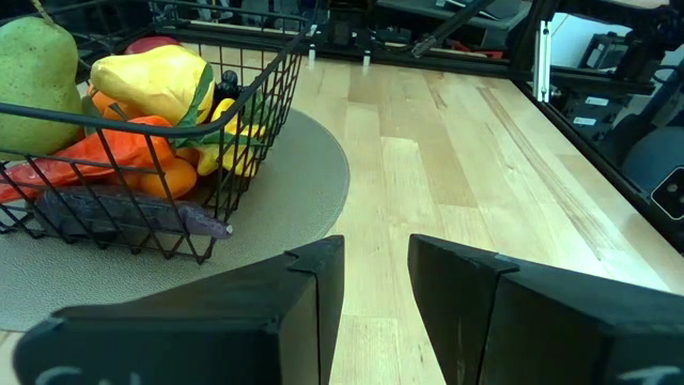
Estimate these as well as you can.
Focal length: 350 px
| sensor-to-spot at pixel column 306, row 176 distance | 39.6 centimetres |
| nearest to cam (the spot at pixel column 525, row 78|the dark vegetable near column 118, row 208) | the dark vegetable near column 118, row 208 |
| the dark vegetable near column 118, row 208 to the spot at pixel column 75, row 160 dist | 5.4 centimetres |
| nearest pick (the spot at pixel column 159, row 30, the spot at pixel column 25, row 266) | the spot at pixel column 25, row 266 |
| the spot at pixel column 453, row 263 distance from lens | 7.8 centimetres |
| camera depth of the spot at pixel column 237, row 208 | 33.9 centimetres |
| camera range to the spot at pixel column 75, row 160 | 22.4 centimetres |
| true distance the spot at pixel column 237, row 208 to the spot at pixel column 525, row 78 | 64.0 centimetres |
